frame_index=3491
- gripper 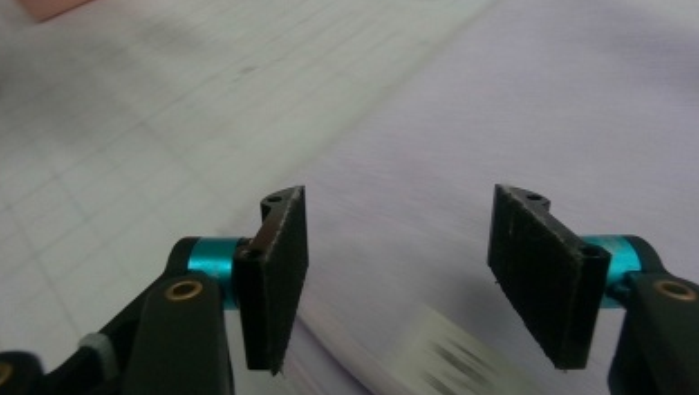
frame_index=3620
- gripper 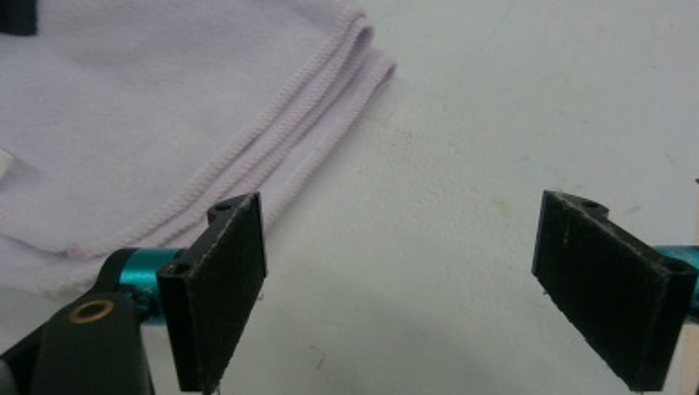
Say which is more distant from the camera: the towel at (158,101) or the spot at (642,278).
the towel at (158,101)
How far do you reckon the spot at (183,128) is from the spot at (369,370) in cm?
14.5 cm
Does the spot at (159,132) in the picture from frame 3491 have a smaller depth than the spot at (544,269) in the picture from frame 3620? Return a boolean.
false
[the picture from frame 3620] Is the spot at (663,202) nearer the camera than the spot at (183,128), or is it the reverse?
the spot at (663,202)
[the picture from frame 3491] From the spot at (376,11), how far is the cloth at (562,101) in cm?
13.5 cm
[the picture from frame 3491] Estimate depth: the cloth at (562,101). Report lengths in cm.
19.3 cm
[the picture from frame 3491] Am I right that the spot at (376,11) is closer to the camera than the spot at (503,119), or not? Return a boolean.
false
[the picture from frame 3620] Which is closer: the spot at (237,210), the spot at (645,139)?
the spot at (237,210)
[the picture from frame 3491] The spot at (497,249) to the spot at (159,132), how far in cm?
18.6 cm
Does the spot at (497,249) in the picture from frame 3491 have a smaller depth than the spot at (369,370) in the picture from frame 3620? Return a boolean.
true
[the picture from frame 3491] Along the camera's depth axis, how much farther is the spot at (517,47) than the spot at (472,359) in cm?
9.6 cm
